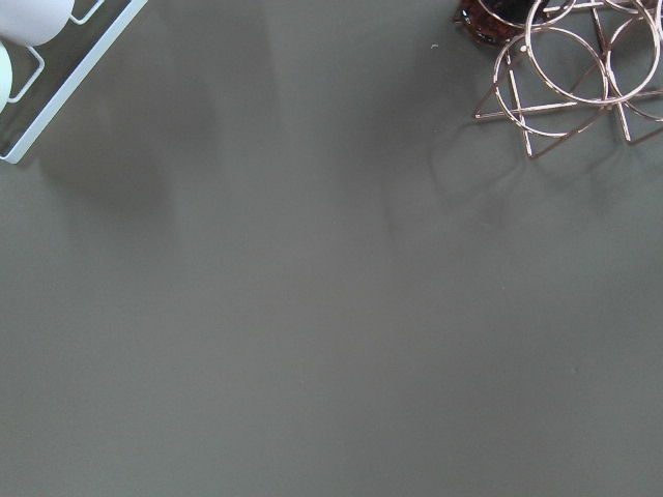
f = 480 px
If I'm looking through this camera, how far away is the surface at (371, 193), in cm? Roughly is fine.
41 cm.
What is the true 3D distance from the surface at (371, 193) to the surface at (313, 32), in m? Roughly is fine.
Just about 0.15 m.
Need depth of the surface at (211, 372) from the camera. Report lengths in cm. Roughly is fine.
39 cm or so.
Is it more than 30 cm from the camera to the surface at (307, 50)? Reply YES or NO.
YES
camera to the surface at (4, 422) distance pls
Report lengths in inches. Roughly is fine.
Depth: 15 in.
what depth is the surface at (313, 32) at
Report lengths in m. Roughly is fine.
It's roughly 0.43 m from the lens.
